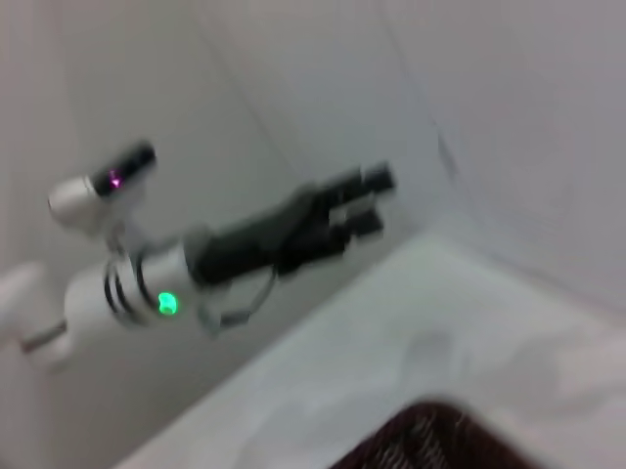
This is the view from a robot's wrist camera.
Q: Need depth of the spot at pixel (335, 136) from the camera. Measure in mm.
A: 893 mm
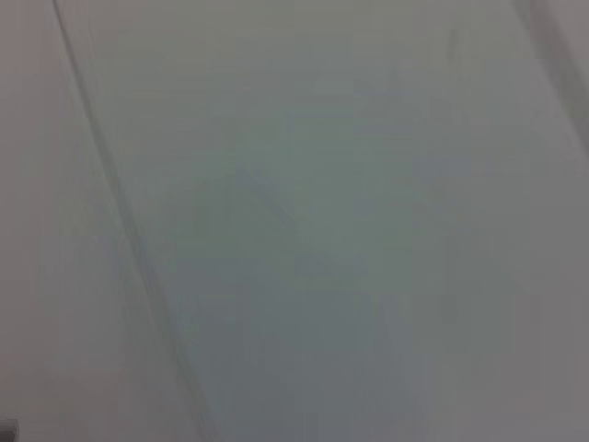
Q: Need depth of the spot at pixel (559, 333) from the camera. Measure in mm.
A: 346 mm
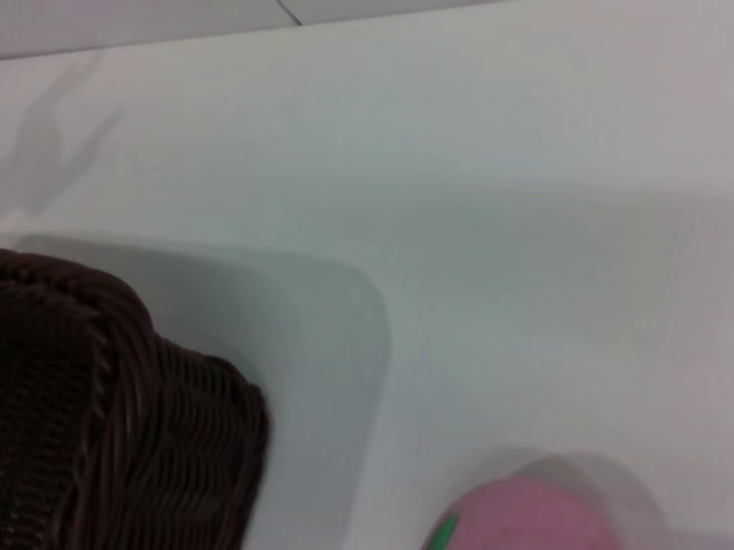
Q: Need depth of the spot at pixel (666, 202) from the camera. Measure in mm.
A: 303 mm
